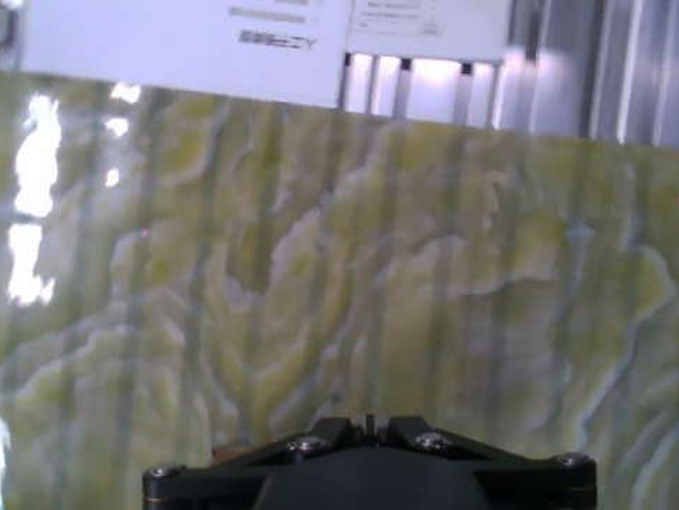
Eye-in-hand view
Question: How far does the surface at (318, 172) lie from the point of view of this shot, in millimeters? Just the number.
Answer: 412

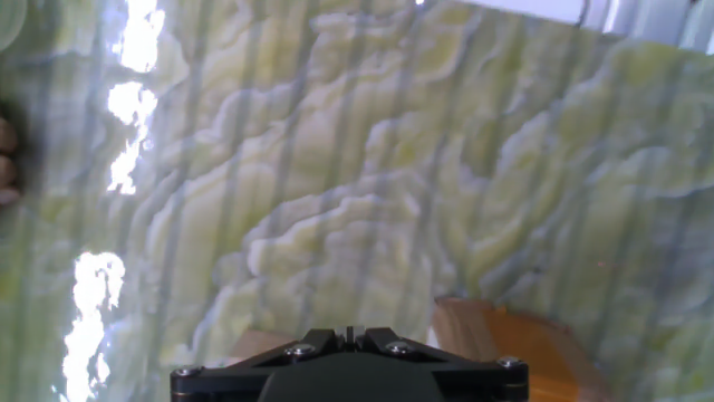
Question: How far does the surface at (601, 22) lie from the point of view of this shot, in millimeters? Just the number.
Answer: 370

